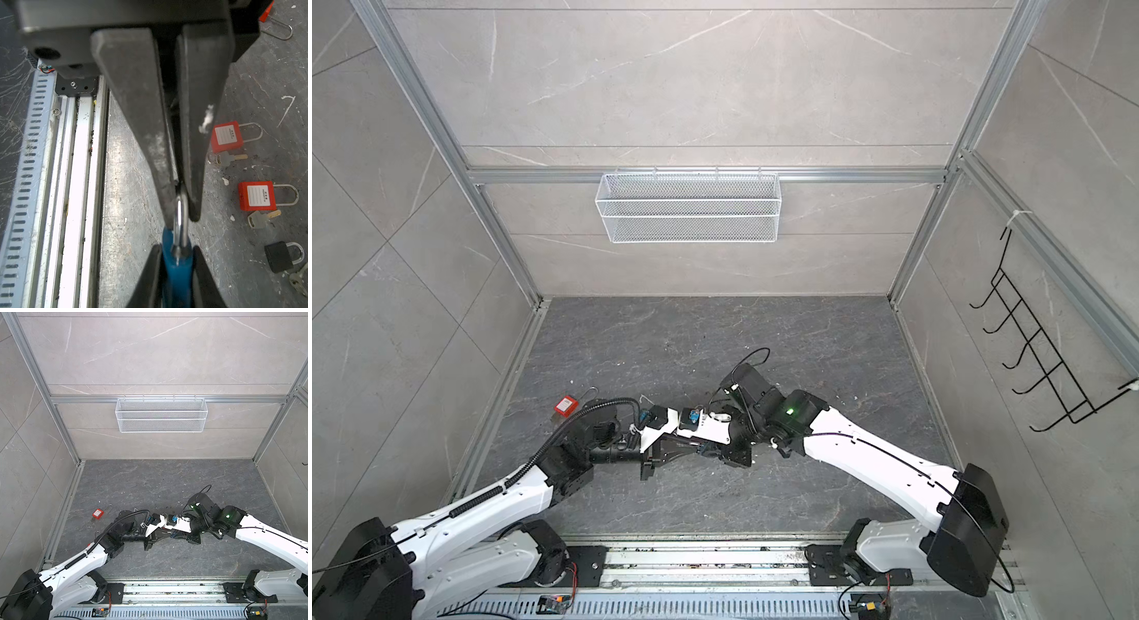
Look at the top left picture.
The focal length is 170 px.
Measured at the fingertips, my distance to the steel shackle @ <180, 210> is 1.2 in.
